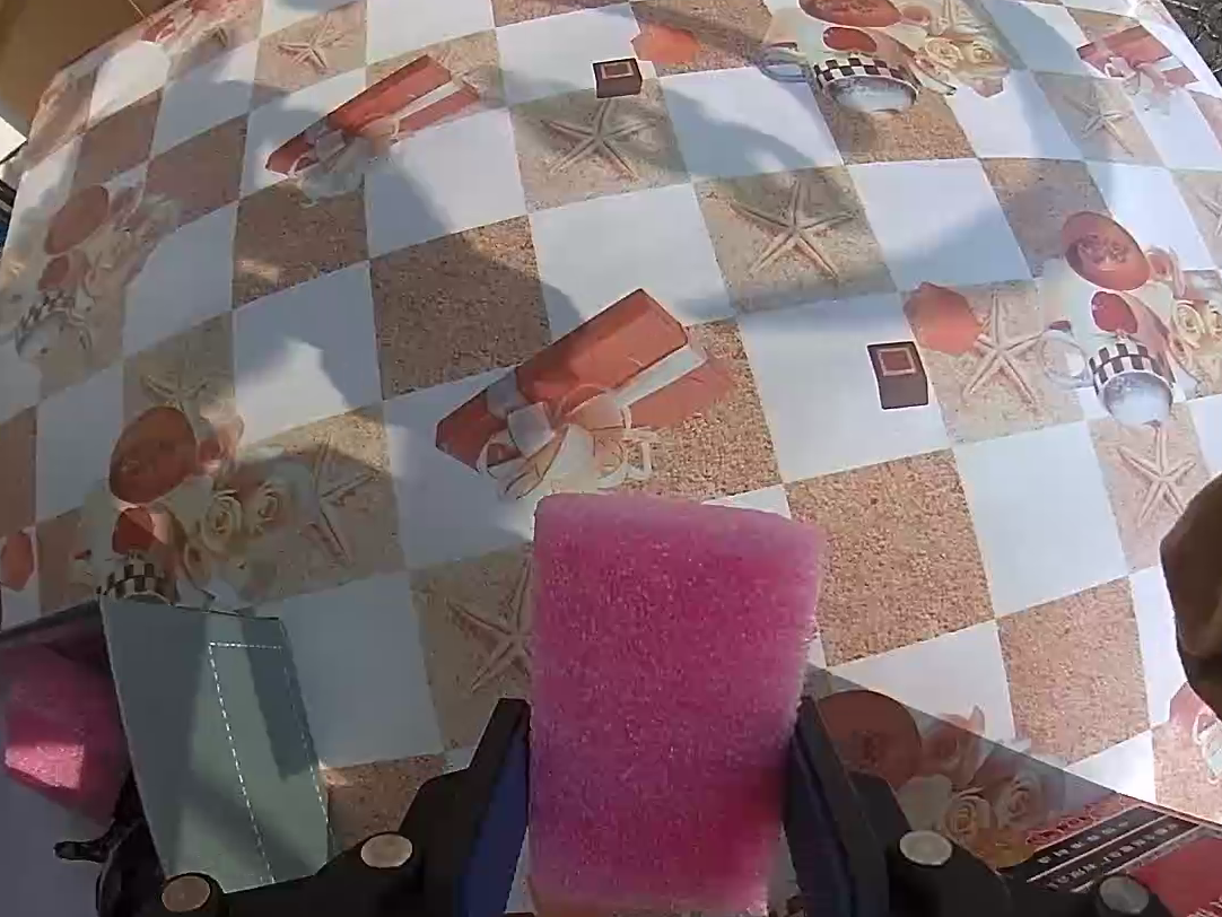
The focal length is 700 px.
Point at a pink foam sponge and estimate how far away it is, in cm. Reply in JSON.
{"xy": [671, 700], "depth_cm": 10.4}
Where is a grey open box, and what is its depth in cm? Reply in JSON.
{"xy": [208, 745], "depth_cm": 15.8}
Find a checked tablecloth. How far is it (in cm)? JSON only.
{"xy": [784, 147], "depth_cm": 25.0}
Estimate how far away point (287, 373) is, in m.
0.240
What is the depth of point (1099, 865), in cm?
16.6
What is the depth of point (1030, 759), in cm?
22.0
